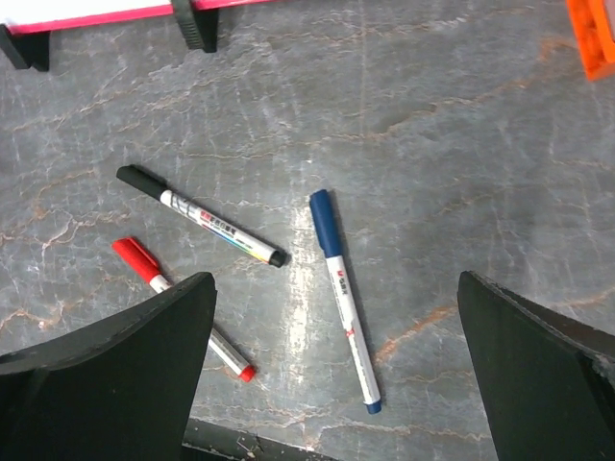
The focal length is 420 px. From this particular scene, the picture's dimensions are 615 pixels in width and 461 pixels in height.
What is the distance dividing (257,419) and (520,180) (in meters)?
0.233

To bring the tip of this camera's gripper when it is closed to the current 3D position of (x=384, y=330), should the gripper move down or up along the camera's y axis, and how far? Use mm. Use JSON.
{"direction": "down", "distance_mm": 45}

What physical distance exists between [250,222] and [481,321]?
0.192 metres

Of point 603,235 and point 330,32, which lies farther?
point 330,32

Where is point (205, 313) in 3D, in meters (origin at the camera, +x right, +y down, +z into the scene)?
(-0.033, 0.027, 0.139)

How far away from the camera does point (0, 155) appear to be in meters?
0.367

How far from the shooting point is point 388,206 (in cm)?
25.2

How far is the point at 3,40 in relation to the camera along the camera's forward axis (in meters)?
0.312

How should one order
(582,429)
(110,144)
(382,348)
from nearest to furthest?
(582,429) → (382,348) → (110,144)

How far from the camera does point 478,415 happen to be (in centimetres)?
23.8

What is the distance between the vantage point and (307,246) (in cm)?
27.2

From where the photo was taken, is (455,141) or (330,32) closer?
(455,141)

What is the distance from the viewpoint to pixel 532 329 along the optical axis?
0.087m

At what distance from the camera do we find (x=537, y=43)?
217 millimetres

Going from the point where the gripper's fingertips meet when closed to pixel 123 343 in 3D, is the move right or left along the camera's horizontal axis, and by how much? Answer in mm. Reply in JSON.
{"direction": "left", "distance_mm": 48}

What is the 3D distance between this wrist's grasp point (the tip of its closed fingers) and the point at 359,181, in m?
0.120

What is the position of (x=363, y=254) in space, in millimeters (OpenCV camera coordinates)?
(36, 15, 259)

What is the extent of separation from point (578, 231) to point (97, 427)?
9.20 inches

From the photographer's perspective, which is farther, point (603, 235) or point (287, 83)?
point (287, 83)

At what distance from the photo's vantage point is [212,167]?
0.965 feet

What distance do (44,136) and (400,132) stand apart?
0.285 metres

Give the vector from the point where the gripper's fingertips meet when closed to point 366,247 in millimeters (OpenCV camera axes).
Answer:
(27, -7, 109)

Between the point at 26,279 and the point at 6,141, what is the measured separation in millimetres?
116

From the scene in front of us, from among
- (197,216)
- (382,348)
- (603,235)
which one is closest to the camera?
(603,235)

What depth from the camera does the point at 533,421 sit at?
0.087 metres

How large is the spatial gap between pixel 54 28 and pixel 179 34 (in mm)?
91

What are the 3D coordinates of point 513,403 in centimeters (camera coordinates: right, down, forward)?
(5.1, 4.3, 9.8)
